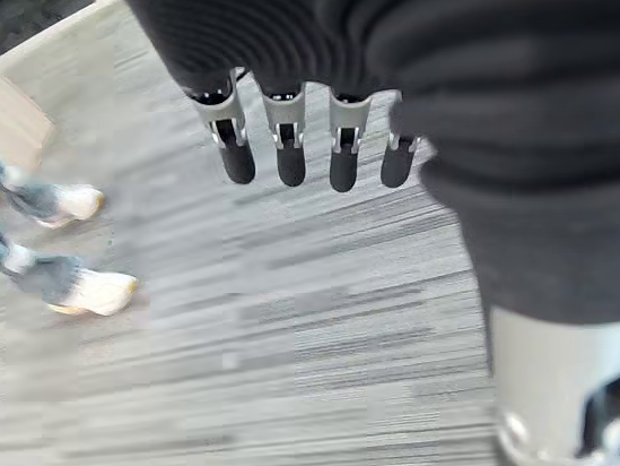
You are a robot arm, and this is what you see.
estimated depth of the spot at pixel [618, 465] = 95 mm
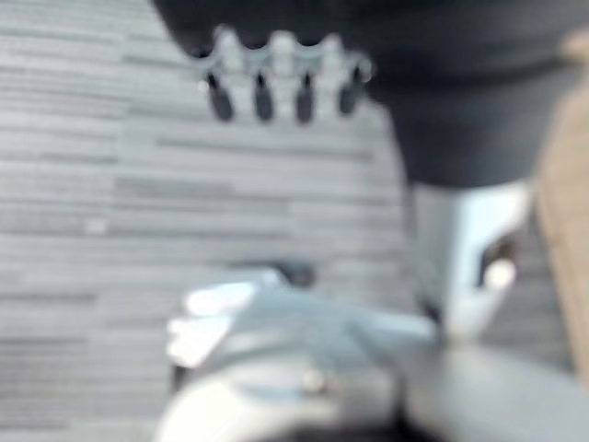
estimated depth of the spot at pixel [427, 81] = 62 mm
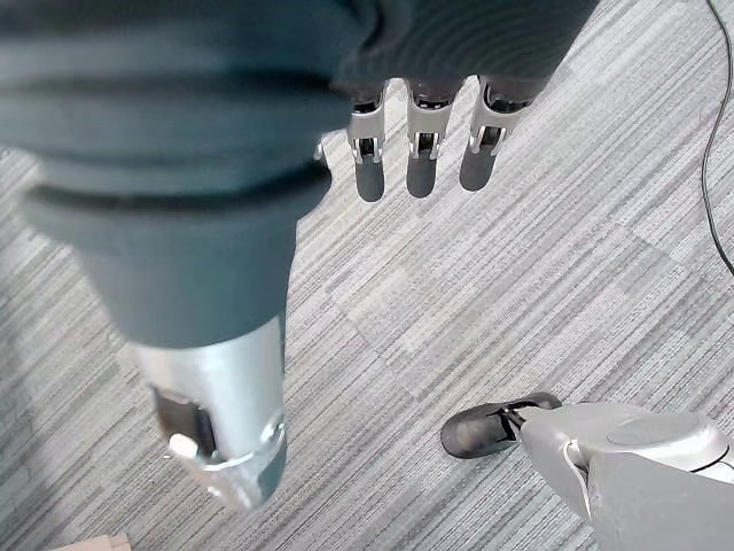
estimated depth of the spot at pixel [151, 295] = 63 mm
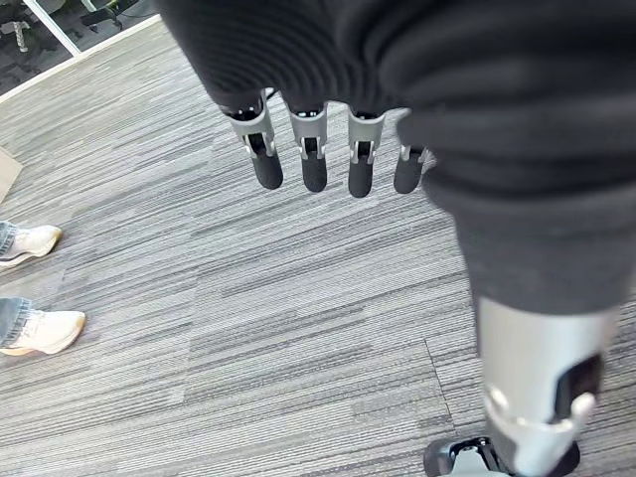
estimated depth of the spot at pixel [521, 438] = 84 mm
